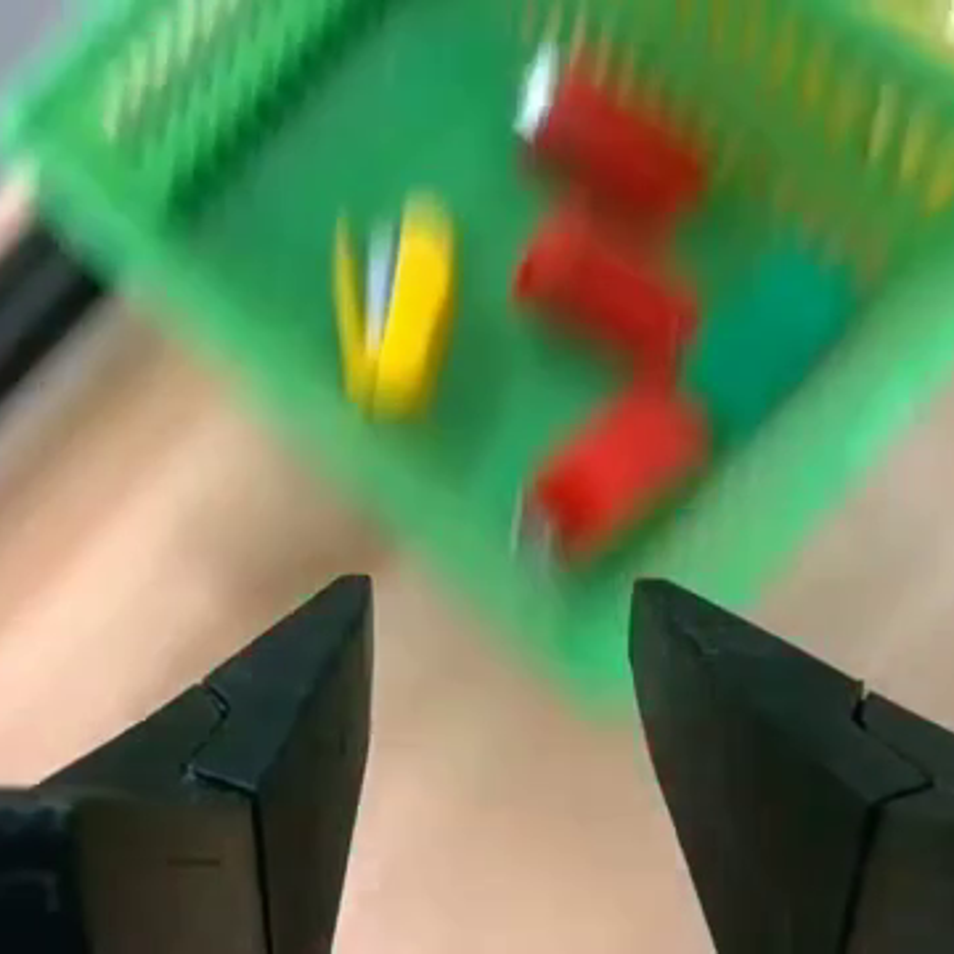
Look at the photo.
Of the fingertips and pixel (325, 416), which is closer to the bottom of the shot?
the fingertips
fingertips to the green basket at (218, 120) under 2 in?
no
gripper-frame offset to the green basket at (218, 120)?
2.2 in left, 2.6 in up, 4.1 in forward
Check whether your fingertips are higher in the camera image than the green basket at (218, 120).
no
